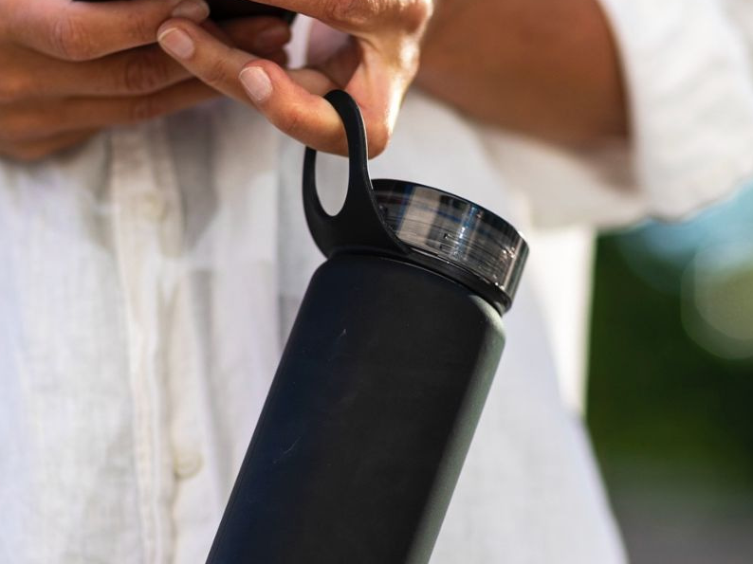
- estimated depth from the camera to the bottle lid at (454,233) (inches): 25.8
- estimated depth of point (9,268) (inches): 30.5
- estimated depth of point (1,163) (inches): 31.6
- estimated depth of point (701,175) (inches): 37.4
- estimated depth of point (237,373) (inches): 30.6
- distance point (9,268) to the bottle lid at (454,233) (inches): 8.5
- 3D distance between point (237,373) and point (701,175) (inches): 11.5
